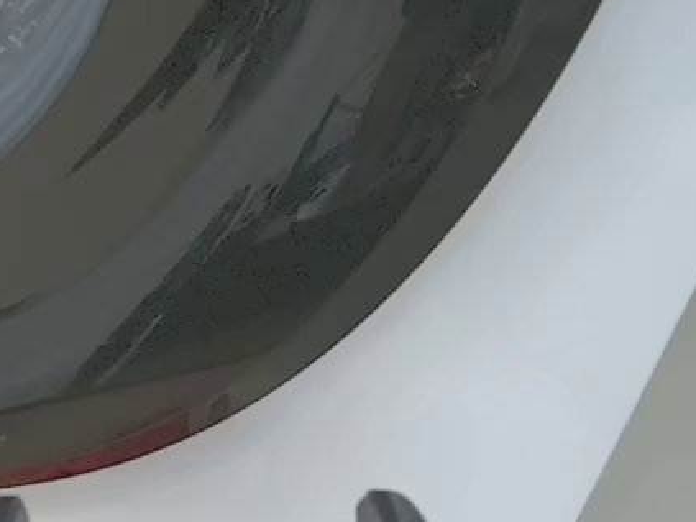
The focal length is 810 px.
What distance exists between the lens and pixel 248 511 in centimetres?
36.0

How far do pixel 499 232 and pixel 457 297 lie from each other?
0.090 feet

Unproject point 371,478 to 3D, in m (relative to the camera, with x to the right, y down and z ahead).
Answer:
(0.011, 0.091, 0.342)

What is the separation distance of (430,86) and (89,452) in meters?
0.175

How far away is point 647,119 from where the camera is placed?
25.4 cm

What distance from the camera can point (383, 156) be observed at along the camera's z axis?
0.775 ft

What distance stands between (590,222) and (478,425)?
0.094 m

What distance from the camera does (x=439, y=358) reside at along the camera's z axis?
0.307m

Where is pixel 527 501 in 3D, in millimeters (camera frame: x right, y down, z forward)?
(77, 102, 352)

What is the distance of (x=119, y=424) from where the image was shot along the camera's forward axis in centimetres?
28.5

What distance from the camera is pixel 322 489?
0.349 metres

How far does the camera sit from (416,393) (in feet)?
1.040

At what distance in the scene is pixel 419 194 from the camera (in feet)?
0.796

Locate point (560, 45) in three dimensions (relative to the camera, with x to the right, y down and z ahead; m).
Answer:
(0.048, -0.049, 0.219)

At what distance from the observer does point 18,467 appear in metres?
0.295

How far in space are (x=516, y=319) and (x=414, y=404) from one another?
51 millimetres
